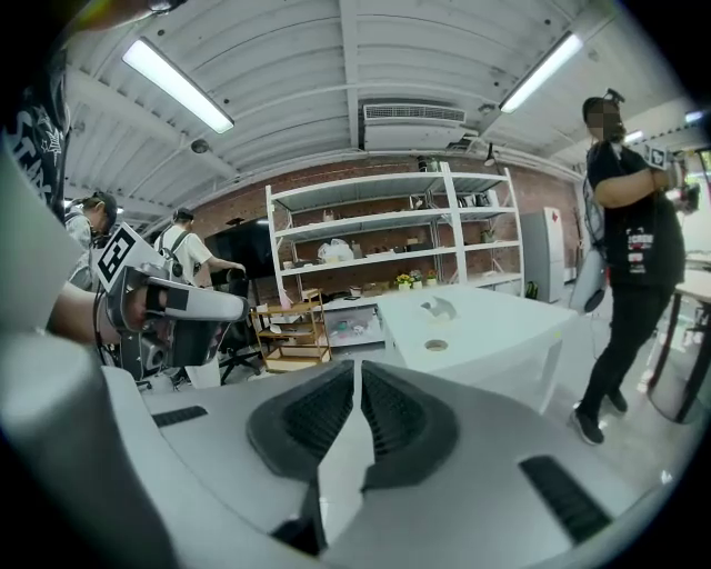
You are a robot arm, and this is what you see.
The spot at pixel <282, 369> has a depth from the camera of 1.5 metres.
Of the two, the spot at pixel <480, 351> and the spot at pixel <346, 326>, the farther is the spot at pixel <346, 326>.
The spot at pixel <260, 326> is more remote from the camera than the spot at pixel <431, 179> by 0.5 metres.
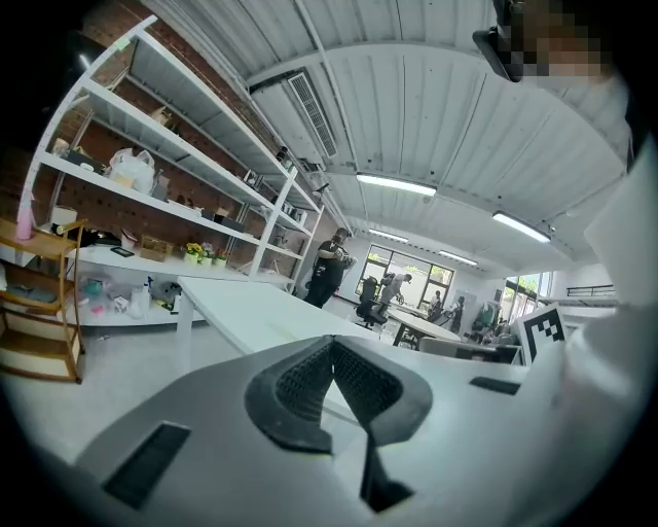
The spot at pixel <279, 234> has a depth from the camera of 2.7 metres.
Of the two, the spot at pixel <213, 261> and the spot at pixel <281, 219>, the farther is the spot at pixel <281, 219>.
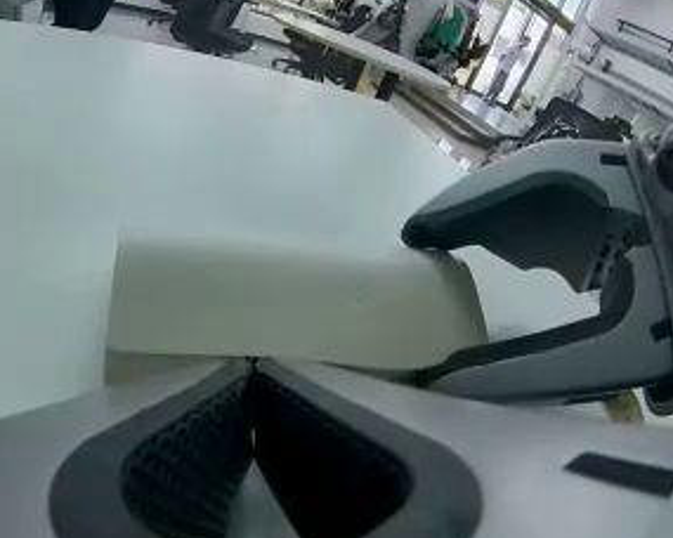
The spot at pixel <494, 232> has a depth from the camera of 0.2 metres.
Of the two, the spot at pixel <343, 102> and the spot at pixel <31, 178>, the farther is the spot at pixel <343, 102>.
